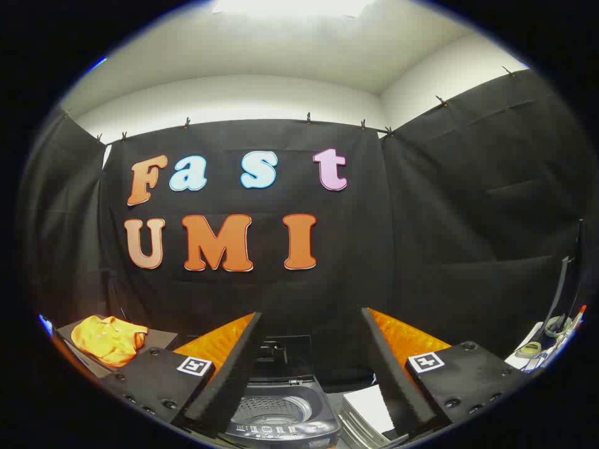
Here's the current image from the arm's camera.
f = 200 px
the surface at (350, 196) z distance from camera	45.3 inches
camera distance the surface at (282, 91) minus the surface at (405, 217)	22.5 inches
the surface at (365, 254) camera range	43.2 inches
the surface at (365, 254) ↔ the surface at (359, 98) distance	80.4 inches
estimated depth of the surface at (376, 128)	52.6 inches
